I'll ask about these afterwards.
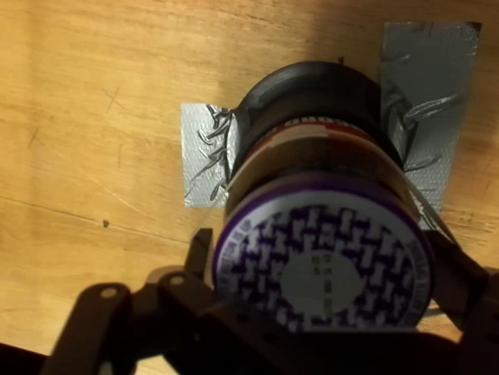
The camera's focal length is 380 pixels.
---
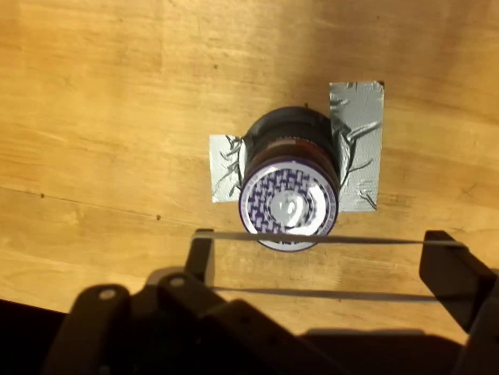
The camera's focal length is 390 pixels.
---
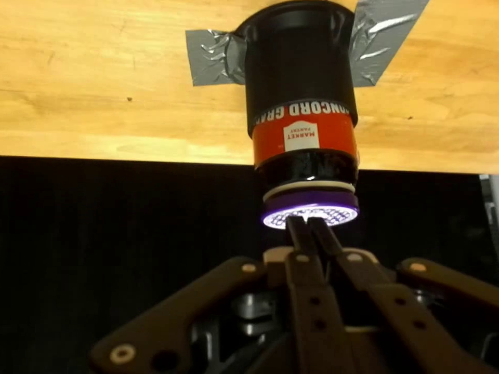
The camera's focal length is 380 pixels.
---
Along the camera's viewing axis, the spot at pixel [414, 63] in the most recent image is 0.331 m out.
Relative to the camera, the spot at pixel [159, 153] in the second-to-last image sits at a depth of 0.402 m.
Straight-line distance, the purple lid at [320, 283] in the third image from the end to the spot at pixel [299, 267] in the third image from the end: 0.009 m.
